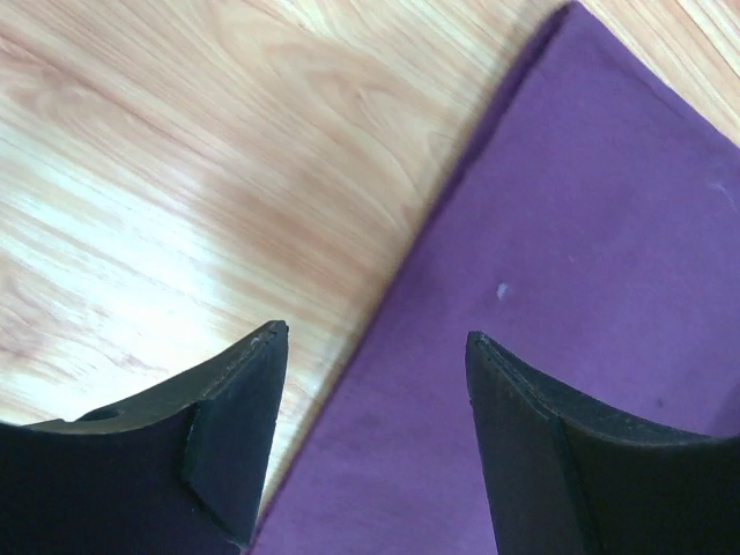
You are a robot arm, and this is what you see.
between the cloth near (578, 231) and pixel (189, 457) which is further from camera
cloth near (578, 231)
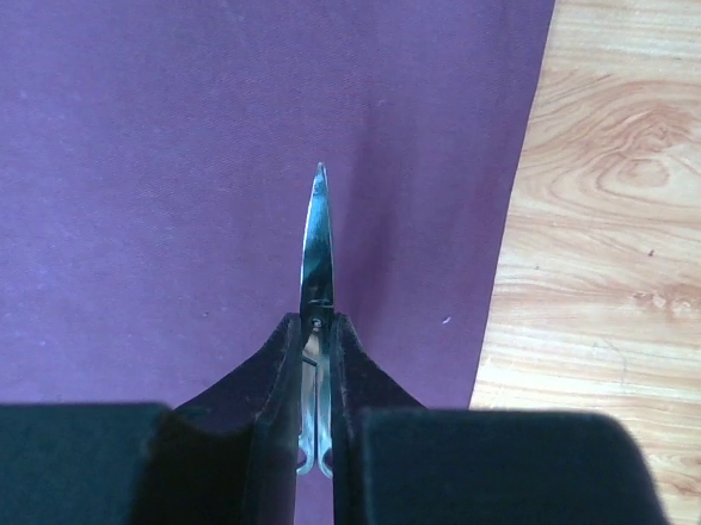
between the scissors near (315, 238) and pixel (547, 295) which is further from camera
pixel (547, 295)
